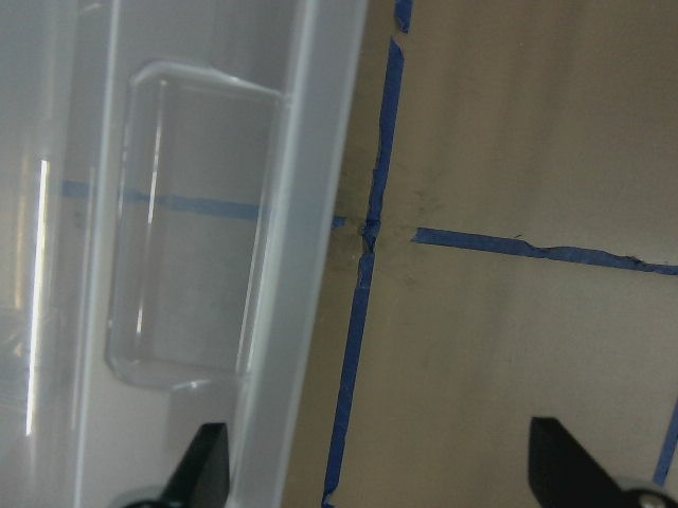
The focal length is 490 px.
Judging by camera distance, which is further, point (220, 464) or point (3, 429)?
point (3, 429)

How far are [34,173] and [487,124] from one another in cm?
28.1

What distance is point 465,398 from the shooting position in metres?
0.339

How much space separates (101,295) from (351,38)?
0.226 metres

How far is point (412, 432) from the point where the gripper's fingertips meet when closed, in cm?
19.9

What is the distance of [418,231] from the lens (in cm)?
31.5

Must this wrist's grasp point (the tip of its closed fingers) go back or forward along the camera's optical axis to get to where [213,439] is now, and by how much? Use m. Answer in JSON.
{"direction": "back", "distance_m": 0.027}

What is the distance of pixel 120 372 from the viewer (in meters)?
0.327

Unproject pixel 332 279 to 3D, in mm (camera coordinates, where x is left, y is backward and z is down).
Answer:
(9, -320, 19)

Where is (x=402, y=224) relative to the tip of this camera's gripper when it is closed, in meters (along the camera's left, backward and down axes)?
(-0.025, -0.155, -0.077)

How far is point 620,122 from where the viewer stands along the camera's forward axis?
30.5 centimetres

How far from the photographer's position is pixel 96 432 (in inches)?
13.20

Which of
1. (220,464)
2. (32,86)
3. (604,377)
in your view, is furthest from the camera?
(604,377)

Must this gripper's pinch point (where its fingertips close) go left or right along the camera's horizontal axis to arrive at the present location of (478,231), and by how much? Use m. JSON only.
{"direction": "right", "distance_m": 0.075}

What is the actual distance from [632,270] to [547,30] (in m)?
0.165

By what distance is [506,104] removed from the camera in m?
0.301

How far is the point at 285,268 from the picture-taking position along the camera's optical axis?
317 millimetres

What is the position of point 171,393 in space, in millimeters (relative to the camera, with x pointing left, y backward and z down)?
(118, -332, 97)

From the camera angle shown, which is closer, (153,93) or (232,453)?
(153,93)

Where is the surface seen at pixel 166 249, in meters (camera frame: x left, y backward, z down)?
(0.114, -0.312, -0.001)

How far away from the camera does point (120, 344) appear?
32.4 cm

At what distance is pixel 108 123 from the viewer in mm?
296

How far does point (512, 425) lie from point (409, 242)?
0.152 metres

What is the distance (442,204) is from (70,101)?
236mm

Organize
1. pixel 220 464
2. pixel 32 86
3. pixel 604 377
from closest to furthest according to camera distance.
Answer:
pixel 220 464 < pixel 32 86 < pixel 604 377

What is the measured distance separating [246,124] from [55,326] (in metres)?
0.182

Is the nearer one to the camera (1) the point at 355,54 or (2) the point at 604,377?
(1) the point at 355,54
